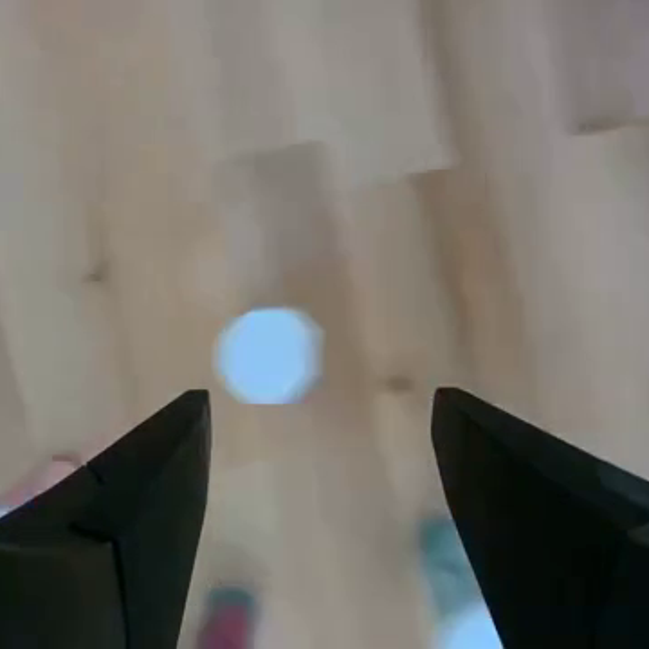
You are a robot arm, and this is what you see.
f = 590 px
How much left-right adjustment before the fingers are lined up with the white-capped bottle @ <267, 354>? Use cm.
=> Left by 1.4 centimeters.
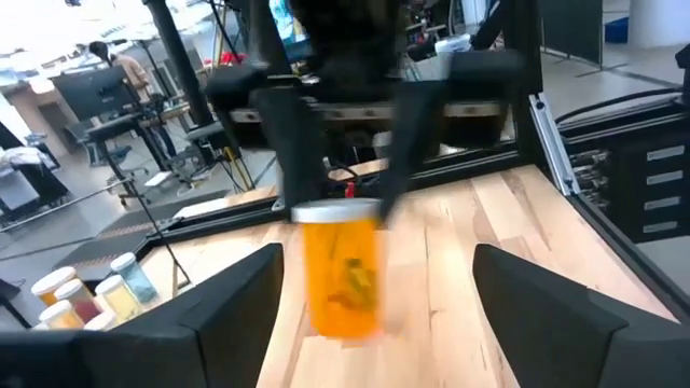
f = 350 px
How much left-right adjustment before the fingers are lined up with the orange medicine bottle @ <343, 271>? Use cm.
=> Left by 1.3 centimeters.
